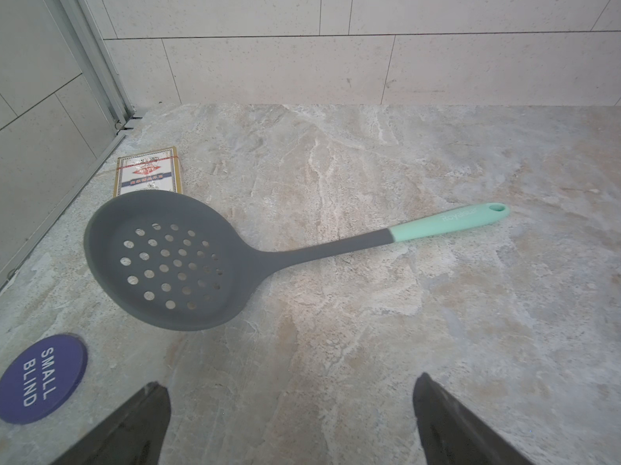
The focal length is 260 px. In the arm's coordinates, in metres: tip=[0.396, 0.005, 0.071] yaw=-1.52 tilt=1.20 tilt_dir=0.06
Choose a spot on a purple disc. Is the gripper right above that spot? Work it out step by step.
Purple disc: at (41, 379)
Spot straight below the gripper: (296, 423)
Offset right in the image ≈ -0.153 m
Offset up in the image ≈ 0.021 m
Image right, in the arm's axes = (cos(yaw), sin(yaw)) = (cos(-1.52), sin(-1.52)) = (0.051, -0.999)
Image up, in the arm's axes = (-sin(yaw), cos(yaw)) = (0.999, 0.051)
Move = offset right × image right + offset up × image up = -0.153 × (0.051, -0.999) + 0.021 × (0.999, 0.051) = (0.013, 0.154) m
Goal = tip + move = (0.396, 0.005) + (0.013, 0.154) = (0.409, 0.159) m
Distance to move = √(0.013² + 0.154²) = 0.155 m
Lined up (within 0.02 m)? 0.155 ≥ 0.02, so no
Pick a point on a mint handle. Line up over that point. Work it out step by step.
Mint handle: at (475, 215)
Spot straight below the gripper: (296, 423)
Offset right in the image ≈ 0.148 m
Offset up in the image ≈ 0.134 m
Image right, in the arm's axes = (cos(yaw), sin(yaw)) = (cos(-1.52), sin(-1.52)) = (0.051, -0.999)
Image up, in the arm's axes = (-sin(yaw), cos(yaw)) = (0.999, 0.051)
Move = offset right × image right + offset up × image up = 0.148 × (0.051, -0.999) + 0.134 × (0.999, 0.051) = (0.141, -0.141) m
Goal = tip + move = (0.396, 0.005) + (0.141, -0.141) = (0.537, -0.136) m
Distance to move = √(0.141² + (-0.141)²) = 0.199 m
Already lined up (within 0.02 m)? 0.199 ≥ 0.02, so no
